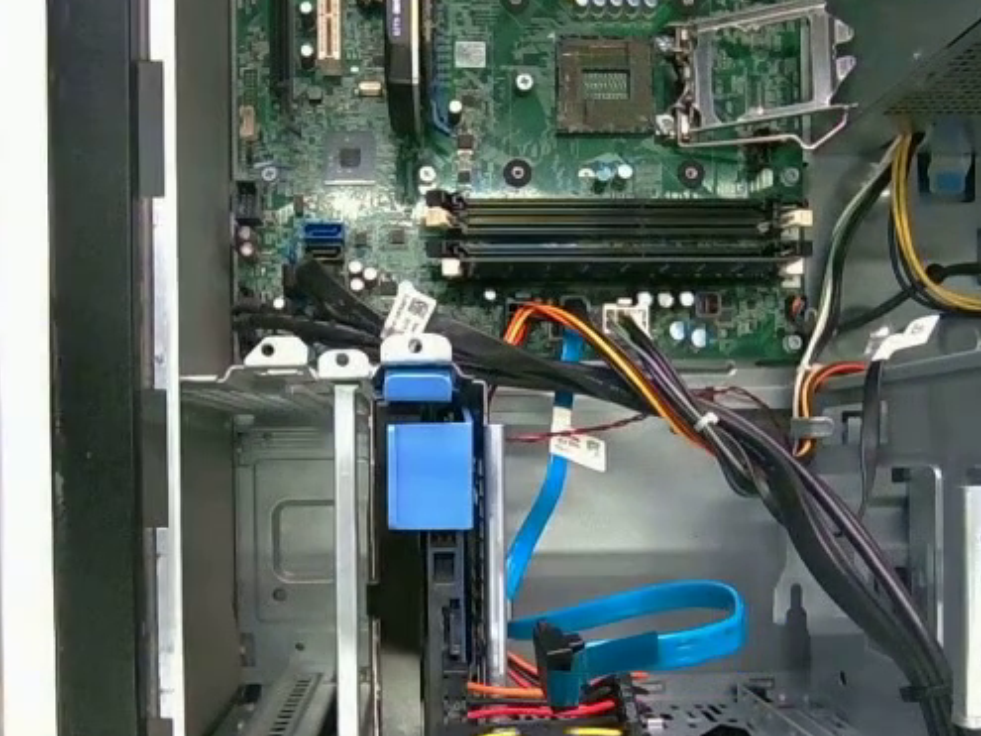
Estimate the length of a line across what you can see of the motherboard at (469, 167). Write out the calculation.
True span ≈ 24.2 cm
Endpoints: (236, 167), (803, 167)
Span in the image = 803 - 236 = 567 px
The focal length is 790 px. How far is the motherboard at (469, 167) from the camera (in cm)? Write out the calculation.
Depth = focal length × true span / span in the image = 790 × 24.2 / 567 = 33.7 cm
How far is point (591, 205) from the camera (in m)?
0.328
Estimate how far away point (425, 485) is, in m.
0.191
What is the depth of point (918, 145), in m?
0.331
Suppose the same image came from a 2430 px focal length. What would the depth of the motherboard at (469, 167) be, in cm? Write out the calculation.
Depth = focal length × true span / span in the image = 2430 × 24.2 / 567 = 103.7 cm
